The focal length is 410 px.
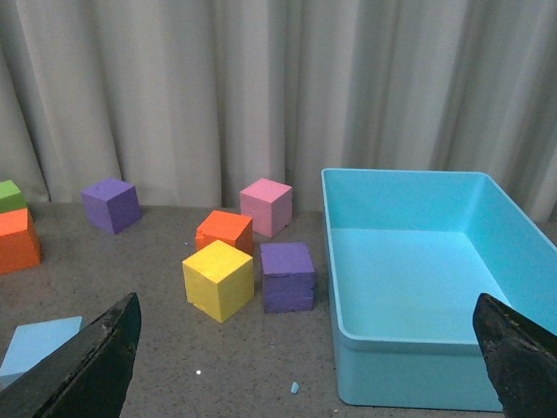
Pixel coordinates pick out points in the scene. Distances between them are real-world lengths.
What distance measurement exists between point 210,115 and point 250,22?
153 millimetres

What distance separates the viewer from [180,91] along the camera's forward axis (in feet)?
1.99

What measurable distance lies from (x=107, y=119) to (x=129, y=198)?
5.34 inches

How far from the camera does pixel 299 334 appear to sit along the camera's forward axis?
45.2cm

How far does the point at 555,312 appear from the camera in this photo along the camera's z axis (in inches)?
16.36

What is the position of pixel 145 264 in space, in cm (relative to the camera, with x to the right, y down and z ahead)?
(-18.6, 7.8, 56.1)

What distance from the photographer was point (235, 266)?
45.4 centimetres

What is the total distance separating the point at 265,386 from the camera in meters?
0.39

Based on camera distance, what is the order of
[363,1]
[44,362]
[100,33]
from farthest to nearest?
[100,33], [363,1], [44,362]

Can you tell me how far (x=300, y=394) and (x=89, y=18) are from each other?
22.34 inches

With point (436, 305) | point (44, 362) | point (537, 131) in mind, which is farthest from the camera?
point (537, 131)

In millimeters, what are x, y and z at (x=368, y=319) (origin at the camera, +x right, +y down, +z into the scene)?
(104, 129, 473)

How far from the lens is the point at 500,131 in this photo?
645mm

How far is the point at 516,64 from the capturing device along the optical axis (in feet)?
1.97

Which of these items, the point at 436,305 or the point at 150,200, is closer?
the point at 436,305

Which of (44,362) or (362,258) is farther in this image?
(362,258)

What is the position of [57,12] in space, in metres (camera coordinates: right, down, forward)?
(-0.301, -0.267, 0.540)

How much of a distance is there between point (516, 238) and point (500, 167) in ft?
0.71

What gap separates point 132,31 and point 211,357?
0.47m

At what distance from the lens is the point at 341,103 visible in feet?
2.05

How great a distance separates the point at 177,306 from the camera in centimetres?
48.8

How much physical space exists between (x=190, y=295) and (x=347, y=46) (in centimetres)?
40.7

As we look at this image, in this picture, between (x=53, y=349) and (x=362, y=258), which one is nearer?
(x=53, y=349)
